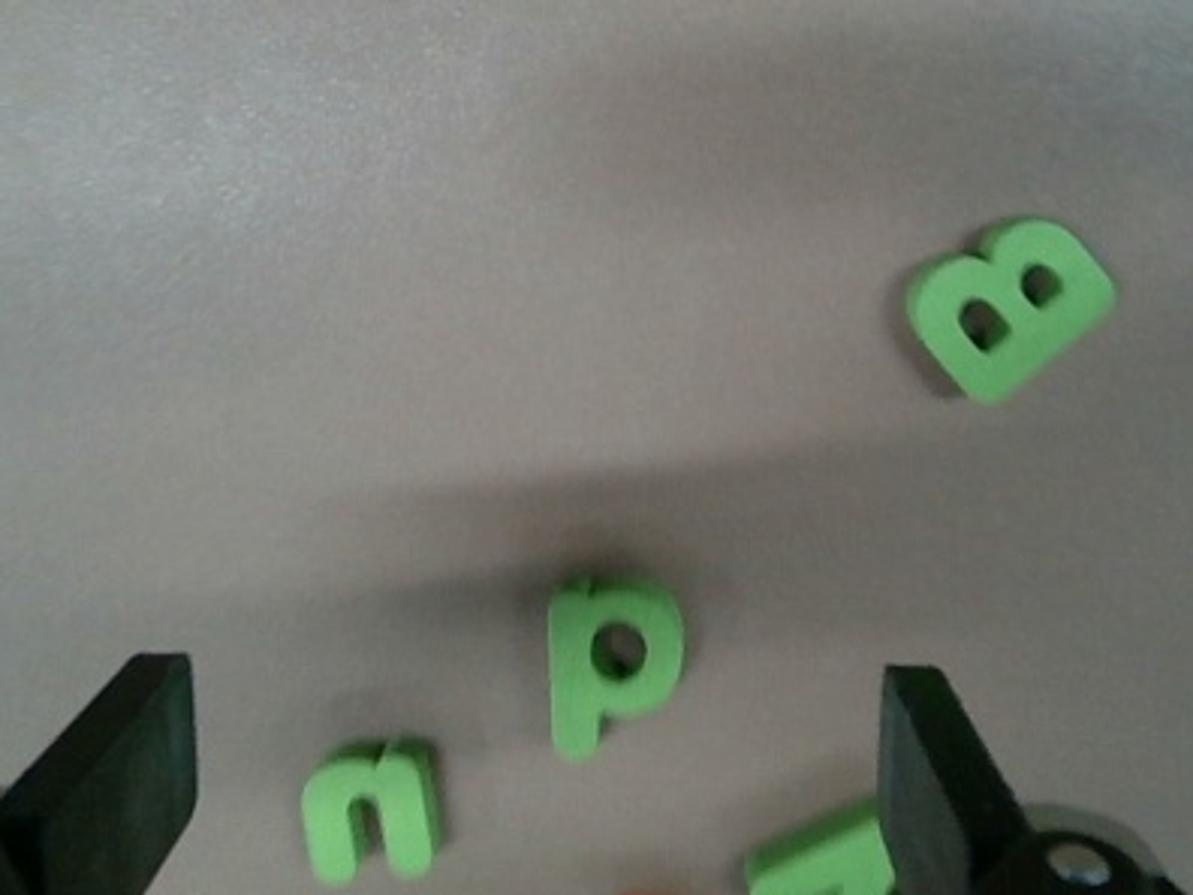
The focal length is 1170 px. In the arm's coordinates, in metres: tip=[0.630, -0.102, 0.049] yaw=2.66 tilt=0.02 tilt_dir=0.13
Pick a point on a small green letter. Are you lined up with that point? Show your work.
Small green letter: at (591, 685)
Spot straight below the gripper: (560, 593)
Gap right in the image ≈ 0.005 m
Gap up in the image ≈ -0.018 m
Image right, in the arm's axes = (cos(yaw), sin(yaw)) = (cos(2.66), sin(2.66)) = (-0.886, 0.463)
Image up, in the arm's axes = (-sin(yaw), cos(yaw)) = (-0.463, -0.886)
Move = gap right × image right + gap up × image up = 0.005 × (-0.886, 0.463) + (-0.018) × (-0.463, -0.886) = (0.004, 0.018) m
Goal = tip + move = (0.630, -0.102) + (0.004, 0.018) = (0.634, -0.084) m
Length of the move = √(0.004² + 0.018²) = 0.018 m
Lined up (within 0.02 m)? 0.018 < 0.02, so yes
